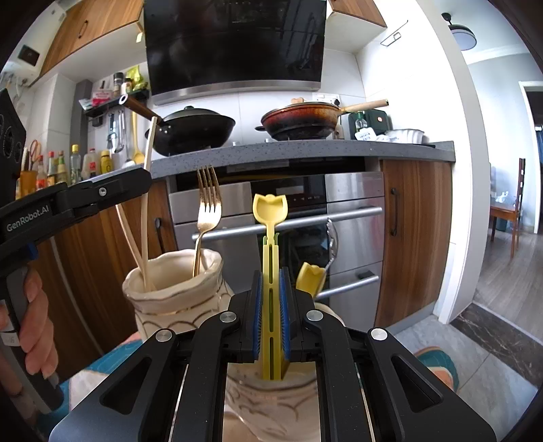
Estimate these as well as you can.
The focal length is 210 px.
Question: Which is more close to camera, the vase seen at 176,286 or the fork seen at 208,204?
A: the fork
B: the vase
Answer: B

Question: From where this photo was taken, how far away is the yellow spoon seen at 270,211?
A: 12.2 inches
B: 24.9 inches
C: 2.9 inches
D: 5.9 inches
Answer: D

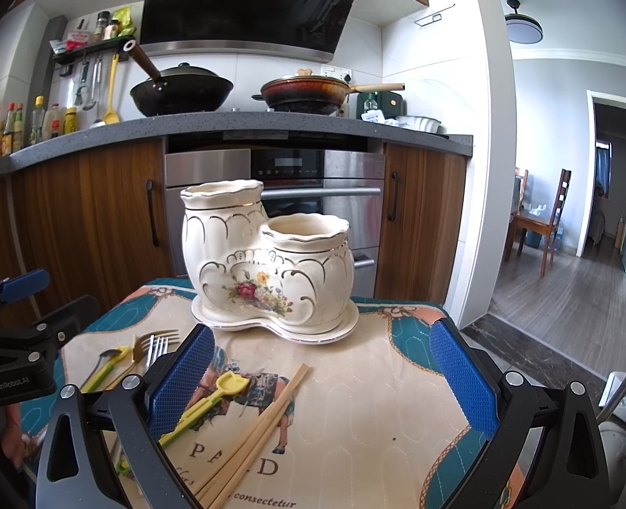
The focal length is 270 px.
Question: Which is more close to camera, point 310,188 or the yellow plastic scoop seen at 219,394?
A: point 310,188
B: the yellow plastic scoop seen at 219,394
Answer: B

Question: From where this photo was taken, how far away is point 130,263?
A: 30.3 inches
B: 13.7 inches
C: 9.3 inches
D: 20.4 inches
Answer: D

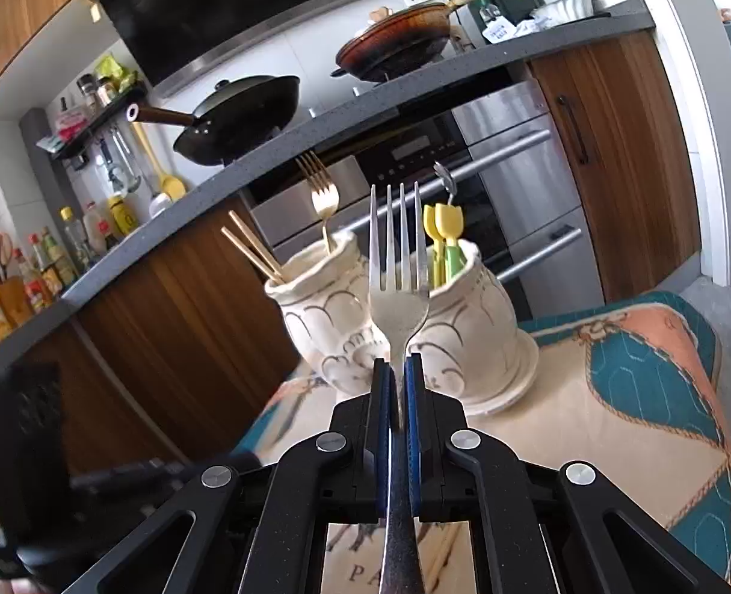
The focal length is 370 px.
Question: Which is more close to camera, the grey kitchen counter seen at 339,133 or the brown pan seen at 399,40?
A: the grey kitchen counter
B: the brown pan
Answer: A

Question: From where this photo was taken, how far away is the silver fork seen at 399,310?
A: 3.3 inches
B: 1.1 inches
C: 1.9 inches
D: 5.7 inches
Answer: D

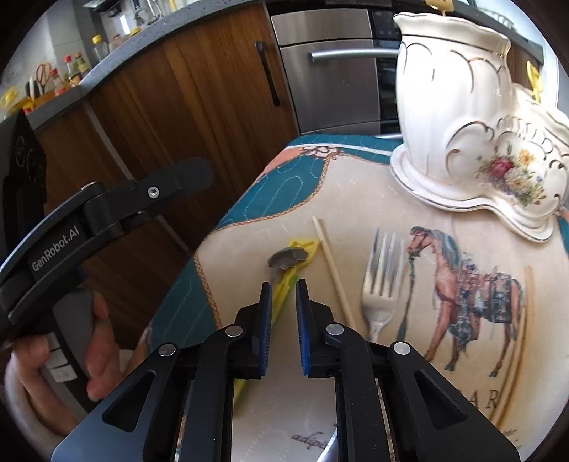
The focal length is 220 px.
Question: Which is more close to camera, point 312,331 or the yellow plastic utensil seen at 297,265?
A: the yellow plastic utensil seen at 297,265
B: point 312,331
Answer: B

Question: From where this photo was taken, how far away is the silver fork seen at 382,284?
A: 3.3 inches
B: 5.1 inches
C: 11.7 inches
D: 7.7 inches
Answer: B

